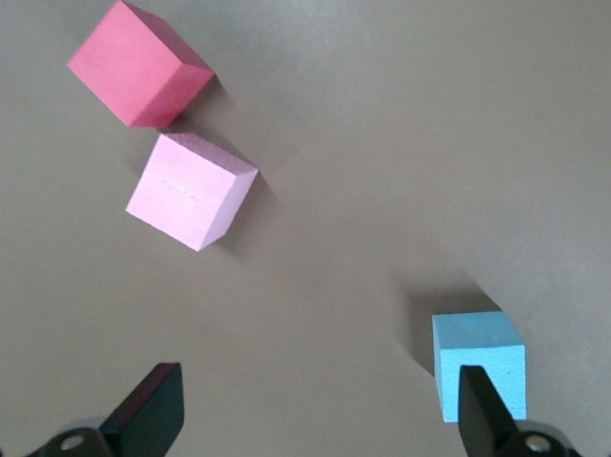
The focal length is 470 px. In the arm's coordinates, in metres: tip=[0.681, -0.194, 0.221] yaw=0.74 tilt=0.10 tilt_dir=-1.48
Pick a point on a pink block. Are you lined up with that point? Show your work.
Pink block: at (134, 63)
Where the gripper would land: (353, 245)
Gap right in the image ≈ -0.140 m
Gap up in the image ≈ 0.140 m
Image right, in the arm's axes = (cos(yaw), sin(yaw)) = (cos(0.74), sin(0.74)) = (0.738, 0.674)
Image up, in the arm's axes = (-sin(yaw), cos(yaw)) = (-0.674, 0.738)
Move = gap right · image right + gap up · image up = -0.140 · (0.738, 0.674) + 0.140 · (-0.674, 0.738) = (-0.198, 0.009) m
New position = tip + move = (0.681, -0.194) + (-0.198, 0.009) = (0.483, -0.185) m
Length of the move = √((-0.198)² + 0.009²) = 0.198 m
Lined up (within 0.02 m)? 0.198 ≥ 0.02, so no
